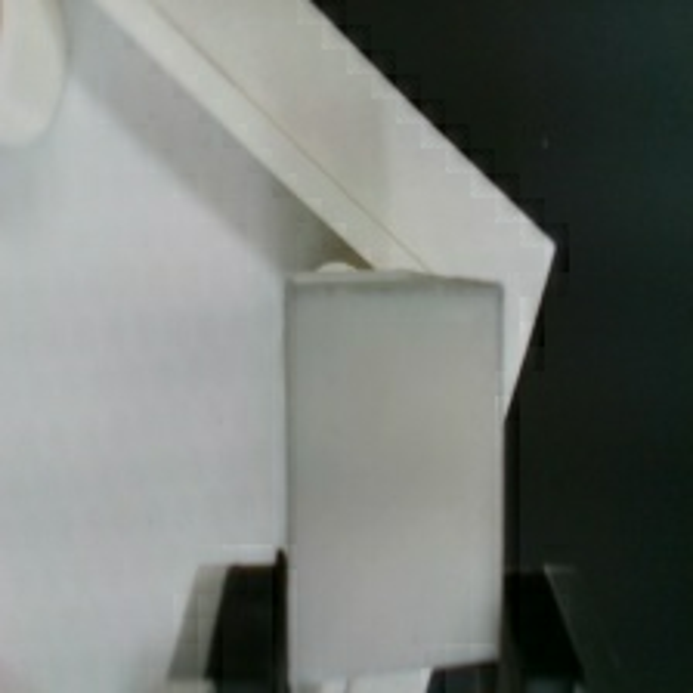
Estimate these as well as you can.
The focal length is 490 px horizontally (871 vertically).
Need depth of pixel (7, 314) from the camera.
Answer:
15.9cm
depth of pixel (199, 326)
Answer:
16.2cm
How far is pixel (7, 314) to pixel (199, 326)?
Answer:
6.2cm
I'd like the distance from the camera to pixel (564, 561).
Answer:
17.1cm
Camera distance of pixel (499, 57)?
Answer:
16.3cm
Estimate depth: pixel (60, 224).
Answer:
15.9cm
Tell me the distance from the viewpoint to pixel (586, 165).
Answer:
16.6cm
